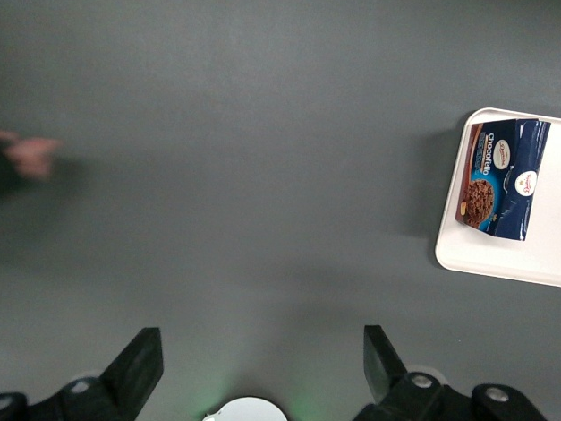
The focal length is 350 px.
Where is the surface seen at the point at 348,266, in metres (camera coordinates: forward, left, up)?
(0.564, -0.111, -0.091)

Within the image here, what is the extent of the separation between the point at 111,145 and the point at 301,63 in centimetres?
30.8

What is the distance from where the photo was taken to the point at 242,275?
1.902ft

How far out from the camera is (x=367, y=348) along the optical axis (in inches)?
5.43

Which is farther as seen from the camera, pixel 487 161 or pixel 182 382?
pixel 182 382

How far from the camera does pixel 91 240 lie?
572mm

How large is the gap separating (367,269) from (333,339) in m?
0.143

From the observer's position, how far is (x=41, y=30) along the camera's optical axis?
1.591ft

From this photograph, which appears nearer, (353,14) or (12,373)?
(353,14)

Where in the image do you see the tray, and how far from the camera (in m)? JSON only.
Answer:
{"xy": [497, 261], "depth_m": 0.552}

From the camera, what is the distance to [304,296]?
0.583 metres

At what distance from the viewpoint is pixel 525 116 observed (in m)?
0.483

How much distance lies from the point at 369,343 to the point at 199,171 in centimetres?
44.6

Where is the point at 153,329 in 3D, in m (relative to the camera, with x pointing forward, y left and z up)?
(0.146, 0.054, -0.050)

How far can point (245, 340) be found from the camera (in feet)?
2.008

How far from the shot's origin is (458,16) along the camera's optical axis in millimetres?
461

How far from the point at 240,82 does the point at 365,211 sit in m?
0.267

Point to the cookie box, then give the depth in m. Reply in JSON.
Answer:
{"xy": [501, 180], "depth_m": 0.425}
